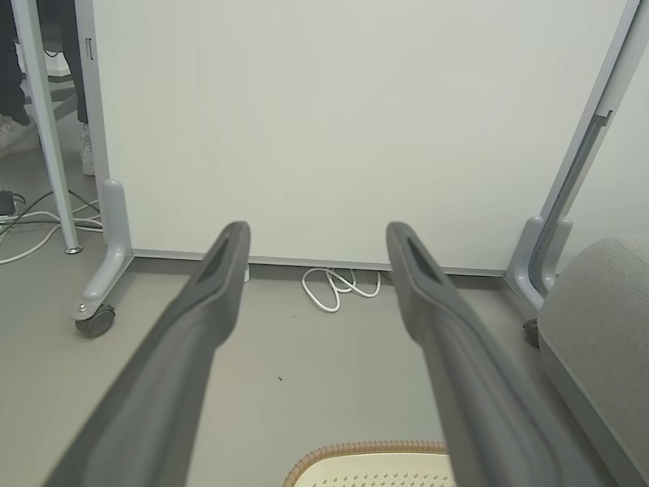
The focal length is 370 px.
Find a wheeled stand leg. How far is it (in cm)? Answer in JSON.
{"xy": [93, 314], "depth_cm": 67.4}
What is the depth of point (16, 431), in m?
0.517
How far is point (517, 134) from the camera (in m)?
0.777
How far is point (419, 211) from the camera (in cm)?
84.5
